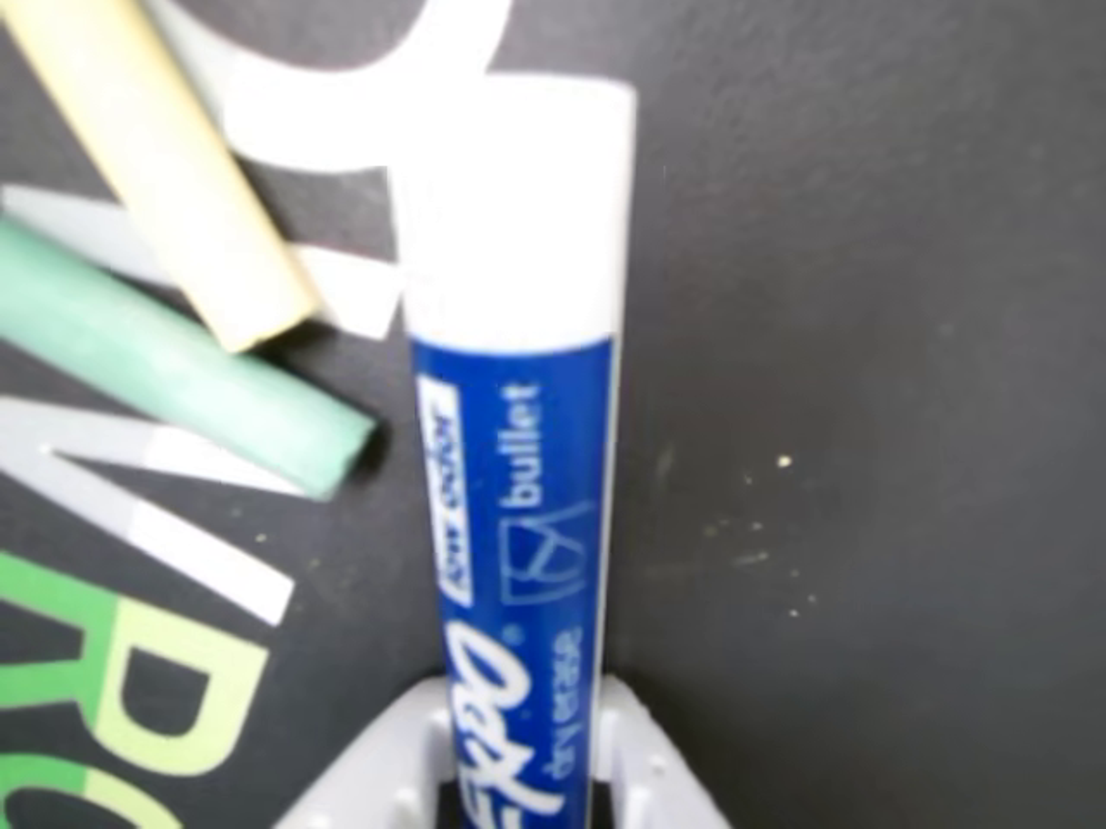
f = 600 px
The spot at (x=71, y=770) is 0.0 cm above the table.
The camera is 6.1 cm above the table.
